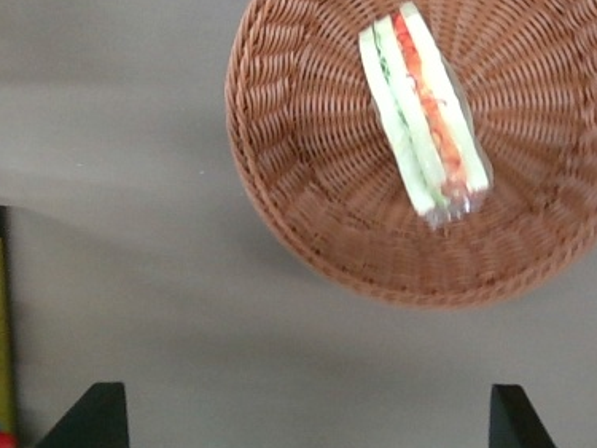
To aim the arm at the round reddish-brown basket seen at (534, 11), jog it 0.137 meters to the right and 0.134 meters up.
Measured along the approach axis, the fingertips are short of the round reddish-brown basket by 0.297 meters.
